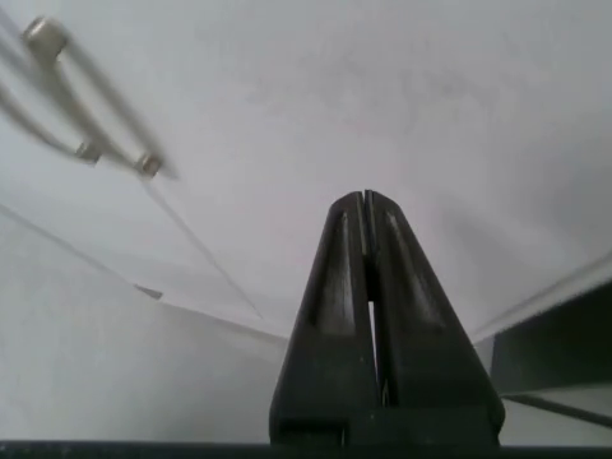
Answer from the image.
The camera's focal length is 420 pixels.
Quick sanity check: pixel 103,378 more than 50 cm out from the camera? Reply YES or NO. YES.
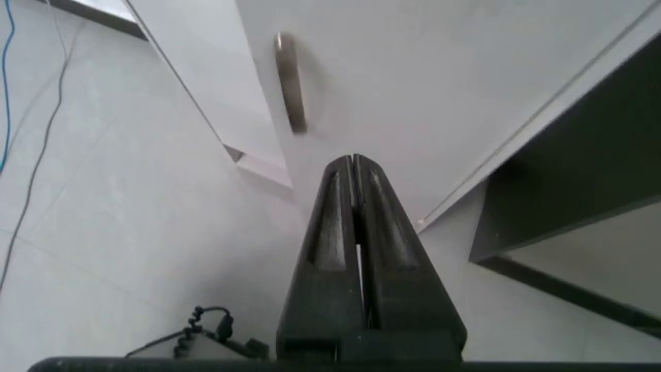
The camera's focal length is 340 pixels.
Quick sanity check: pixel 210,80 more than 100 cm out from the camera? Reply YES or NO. NO.
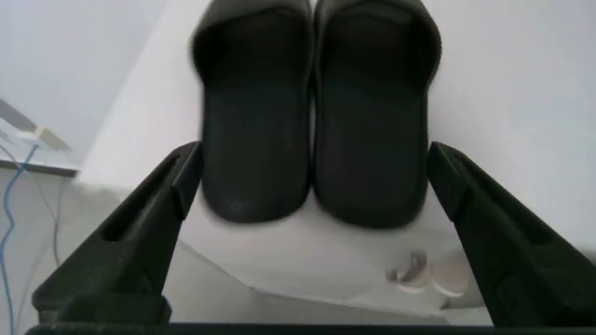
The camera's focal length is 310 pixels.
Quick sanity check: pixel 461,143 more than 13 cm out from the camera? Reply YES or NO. YES.
